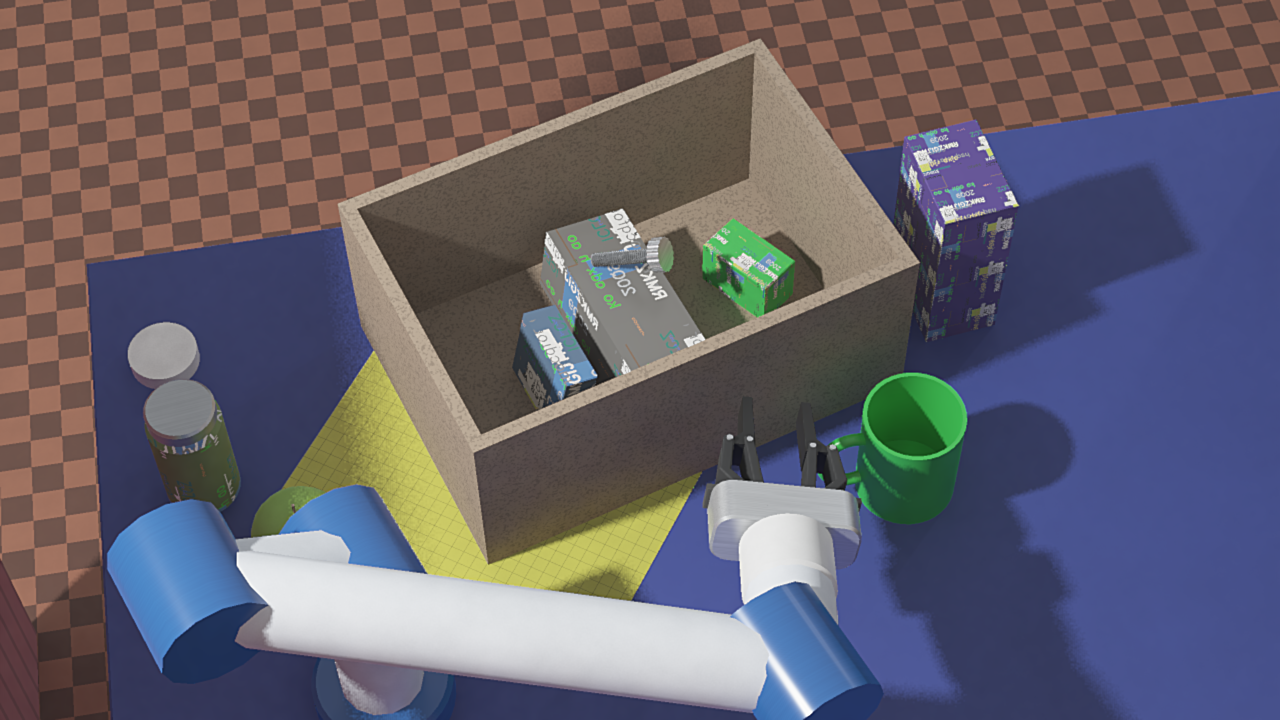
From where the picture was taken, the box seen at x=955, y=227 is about 1.8 m away.
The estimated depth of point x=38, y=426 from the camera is 2.7 m.
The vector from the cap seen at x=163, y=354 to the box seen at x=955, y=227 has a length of 0.7 m.
